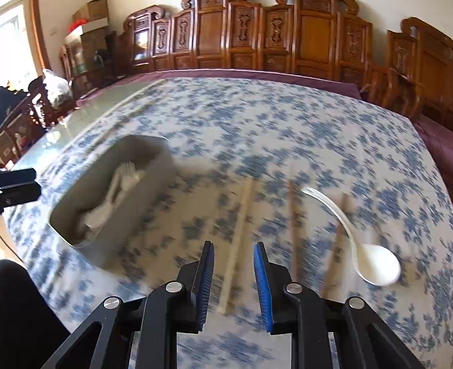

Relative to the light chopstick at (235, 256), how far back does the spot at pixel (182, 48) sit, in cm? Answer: 108.2
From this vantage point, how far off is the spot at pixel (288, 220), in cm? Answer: 24.6
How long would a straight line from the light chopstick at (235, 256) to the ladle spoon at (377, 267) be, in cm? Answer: 16.8
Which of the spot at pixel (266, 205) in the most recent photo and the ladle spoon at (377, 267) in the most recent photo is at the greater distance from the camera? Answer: spot at pixel (266, 205) in the most recent photo
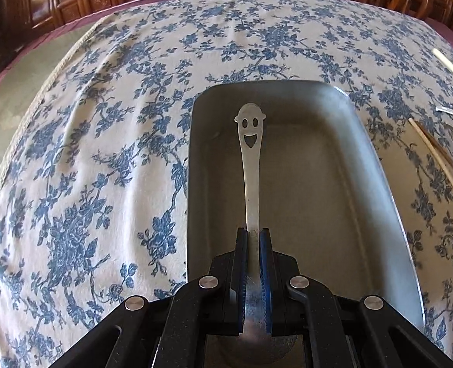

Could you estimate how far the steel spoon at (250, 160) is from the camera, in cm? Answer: 13.7
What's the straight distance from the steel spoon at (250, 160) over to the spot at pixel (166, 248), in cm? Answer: 9.3
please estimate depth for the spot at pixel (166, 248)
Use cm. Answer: 17.2
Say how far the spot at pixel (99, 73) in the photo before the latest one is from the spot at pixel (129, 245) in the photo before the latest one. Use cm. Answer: 193.9
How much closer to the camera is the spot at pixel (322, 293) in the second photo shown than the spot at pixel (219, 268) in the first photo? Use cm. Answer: 14.0
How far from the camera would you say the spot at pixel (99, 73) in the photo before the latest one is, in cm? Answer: 142.9
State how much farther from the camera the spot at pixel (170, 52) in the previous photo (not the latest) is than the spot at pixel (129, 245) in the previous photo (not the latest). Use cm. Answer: 112.0
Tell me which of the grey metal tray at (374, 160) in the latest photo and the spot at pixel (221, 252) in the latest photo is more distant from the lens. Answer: spot at pixel (221, 252) in the latest photo
